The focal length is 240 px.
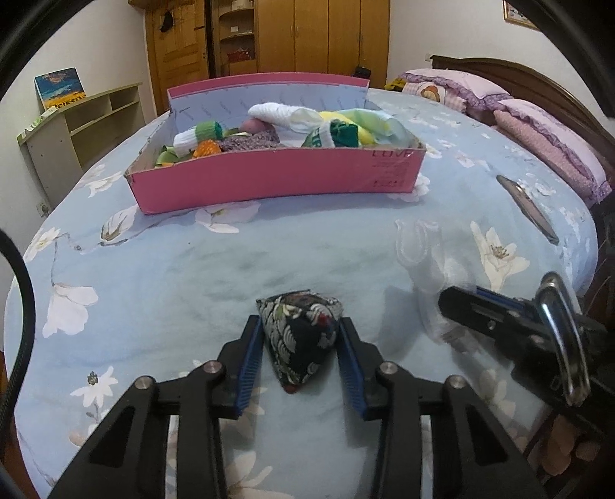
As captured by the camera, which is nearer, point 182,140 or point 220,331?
point 220,331

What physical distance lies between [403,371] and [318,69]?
119.69 inches

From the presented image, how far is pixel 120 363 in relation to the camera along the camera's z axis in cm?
9.9

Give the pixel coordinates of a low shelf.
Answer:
[77, 127]

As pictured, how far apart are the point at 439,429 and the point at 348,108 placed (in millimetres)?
362

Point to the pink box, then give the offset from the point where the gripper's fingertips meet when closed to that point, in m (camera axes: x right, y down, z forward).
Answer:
(277, 177), offset (-0.016, -0.105, 0.053)

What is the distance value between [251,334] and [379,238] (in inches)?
4.70

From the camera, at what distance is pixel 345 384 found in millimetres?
105

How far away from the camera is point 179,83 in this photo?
83.12 inches

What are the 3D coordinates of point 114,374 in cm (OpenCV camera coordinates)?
(-10.6, 6.5, 9.4)

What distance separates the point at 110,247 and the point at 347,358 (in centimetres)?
20.0

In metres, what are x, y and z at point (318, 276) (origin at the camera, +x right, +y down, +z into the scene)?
(0.013, 0.009, 0.145)

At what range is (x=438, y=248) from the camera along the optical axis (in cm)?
11.3

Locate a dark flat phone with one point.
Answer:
(527, 207)

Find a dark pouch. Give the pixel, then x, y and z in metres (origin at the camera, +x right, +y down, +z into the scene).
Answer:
(300, 341), at (0.001, 0.031, 0.088)

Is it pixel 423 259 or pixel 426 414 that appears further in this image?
pixel 423 259

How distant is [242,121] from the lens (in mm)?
280

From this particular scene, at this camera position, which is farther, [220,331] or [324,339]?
[220,331]

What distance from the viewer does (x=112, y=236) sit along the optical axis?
0.539ft

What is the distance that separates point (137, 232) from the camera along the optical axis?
16.9cm

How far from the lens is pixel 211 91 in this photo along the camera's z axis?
232mm
